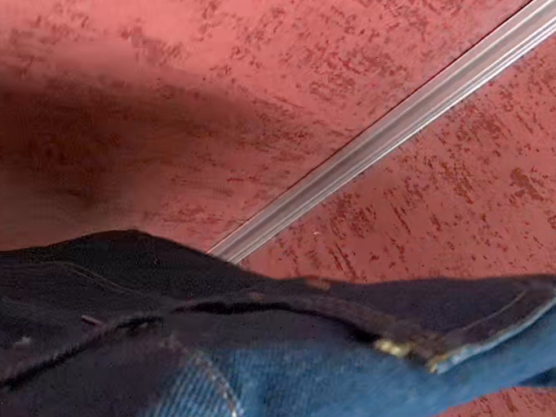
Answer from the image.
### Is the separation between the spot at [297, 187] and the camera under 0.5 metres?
No.

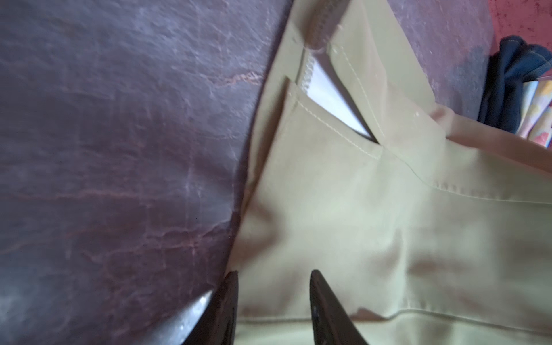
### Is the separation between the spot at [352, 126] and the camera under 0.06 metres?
No.

